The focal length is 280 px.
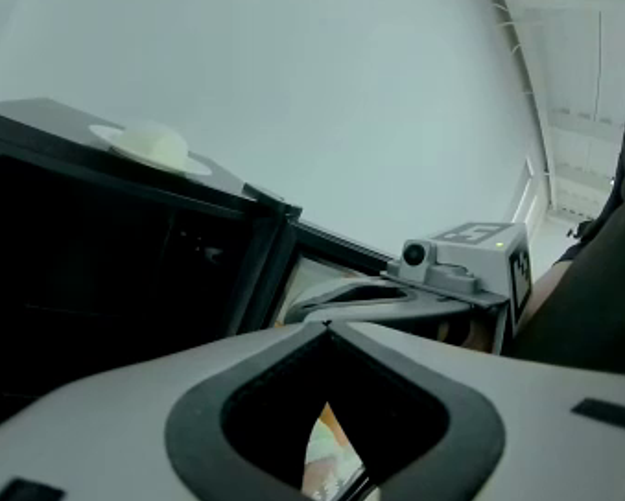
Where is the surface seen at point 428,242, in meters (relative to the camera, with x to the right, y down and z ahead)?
(0.079, -0.004, 0.182)

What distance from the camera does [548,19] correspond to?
3.838 ft

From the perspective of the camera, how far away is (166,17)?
48.3 centimetres

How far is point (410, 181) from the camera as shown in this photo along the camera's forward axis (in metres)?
1.329

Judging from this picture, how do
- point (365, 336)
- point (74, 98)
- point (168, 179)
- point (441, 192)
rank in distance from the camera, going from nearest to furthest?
point (365, 336), point (168, 179), point (74, 98), point (441, 192)

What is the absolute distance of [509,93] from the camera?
170.0 centimetres

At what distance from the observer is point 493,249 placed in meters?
0.155

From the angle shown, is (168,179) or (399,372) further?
(168,179)

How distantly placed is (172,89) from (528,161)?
321.1cm

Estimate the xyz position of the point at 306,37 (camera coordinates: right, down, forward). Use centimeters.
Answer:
(-2.2, -66.1, 70.4)

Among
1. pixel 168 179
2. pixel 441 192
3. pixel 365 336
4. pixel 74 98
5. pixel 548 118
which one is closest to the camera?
pixel 365 336

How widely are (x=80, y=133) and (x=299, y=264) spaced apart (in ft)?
1.026

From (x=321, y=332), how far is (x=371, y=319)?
3.0 centimetres

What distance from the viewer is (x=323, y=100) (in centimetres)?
84.5

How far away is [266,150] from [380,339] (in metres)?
0.814

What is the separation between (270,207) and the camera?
356mm

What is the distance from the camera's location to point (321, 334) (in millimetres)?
106

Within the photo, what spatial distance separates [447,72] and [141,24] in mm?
1395

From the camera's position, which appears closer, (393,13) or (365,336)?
(365,336)

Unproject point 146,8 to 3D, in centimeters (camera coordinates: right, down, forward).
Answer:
(-41.6, -55.4, 44.6)

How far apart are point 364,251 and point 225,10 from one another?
0.725 m

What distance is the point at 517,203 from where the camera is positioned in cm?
259.0

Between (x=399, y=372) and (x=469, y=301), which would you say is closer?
(x=399, y=372)
